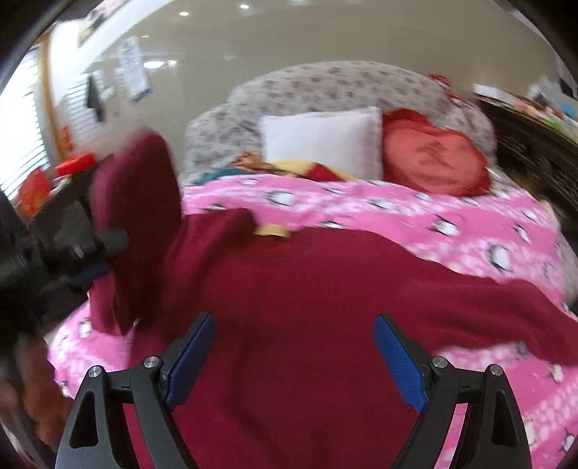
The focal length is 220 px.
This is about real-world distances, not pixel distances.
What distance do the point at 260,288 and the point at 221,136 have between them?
76.5 cm

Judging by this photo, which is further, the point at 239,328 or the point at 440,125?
the point at 440,125

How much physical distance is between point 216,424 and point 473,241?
402mm

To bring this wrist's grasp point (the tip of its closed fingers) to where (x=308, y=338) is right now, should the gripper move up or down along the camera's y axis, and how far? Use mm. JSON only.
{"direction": "down", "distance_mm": 44}

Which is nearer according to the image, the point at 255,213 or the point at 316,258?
the point at 316,258

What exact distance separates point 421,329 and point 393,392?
0.200ft

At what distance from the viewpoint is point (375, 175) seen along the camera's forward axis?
63.5 cm

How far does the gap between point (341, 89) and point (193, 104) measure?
0.810m

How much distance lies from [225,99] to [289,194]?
897 mm

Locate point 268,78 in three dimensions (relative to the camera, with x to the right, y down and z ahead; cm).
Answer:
(-8.6, -68.6, 66.2)

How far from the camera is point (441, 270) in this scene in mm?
238

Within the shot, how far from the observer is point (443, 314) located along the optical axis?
172 millimetres

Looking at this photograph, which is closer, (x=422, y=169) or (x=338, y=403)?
(x=338, y=403)

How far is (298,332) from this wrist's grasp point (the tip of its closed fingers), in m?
0.092

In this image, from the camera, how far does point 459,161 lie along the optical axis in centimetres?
50.4

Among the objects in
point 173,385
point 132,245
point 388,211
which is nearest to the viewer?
point 173,385

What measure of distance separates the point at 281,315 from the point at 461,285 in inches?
7.93

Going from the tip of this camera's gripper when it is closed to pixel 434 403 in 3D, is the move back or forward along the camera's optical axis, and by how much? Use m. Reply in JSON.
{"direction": "back", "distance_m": 0.081}

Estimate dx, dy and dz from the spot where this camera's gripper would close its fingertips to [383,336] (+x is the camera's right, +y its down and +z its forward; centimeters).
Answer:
(4.6, 0.4, -2.9)

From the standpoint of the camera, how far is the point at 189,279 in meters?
0.255

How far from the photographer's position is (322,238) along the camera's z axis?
0.311 metres

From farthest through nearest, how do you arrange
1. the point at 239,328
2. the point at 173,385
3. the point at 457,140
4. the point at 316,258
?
the point at 457,140
the point at 316,258
the point at 239,328
the point at 173,385

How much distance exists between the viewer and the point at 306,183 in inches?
18.00

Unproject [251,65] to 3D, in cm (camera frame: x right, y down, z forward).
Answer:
(-18.5, -90.9, 76.7)

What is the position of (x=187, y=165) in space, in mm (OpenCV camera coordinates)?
(-473, -415, 888)

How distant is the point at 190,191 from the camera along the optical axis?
539mm

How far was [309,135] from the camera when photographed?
633 mm
